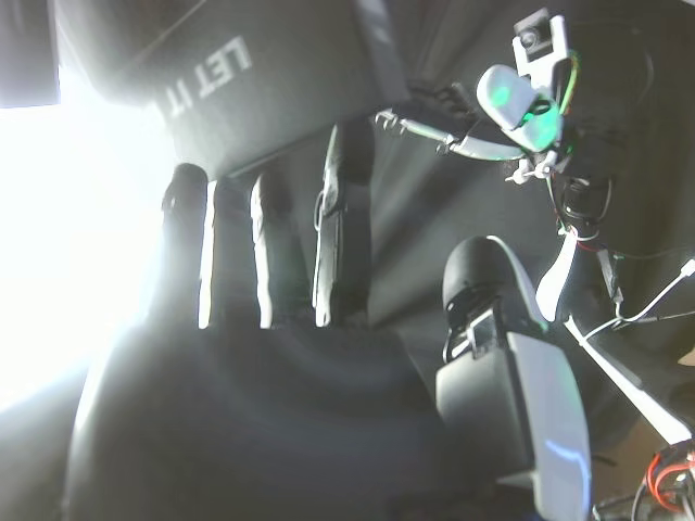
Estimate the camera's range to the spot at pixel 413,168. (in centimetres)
69.3 cm
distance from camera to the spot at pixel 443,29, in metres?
0.571 m
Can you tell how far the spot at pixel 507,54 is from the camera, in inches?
21.7 in
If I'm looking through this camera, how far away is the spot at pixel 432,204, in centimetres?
70.9 cm
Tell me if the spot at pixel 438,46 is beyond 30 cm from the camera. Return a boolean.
true
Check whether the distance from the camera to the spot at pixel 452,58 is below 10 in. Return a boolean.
false
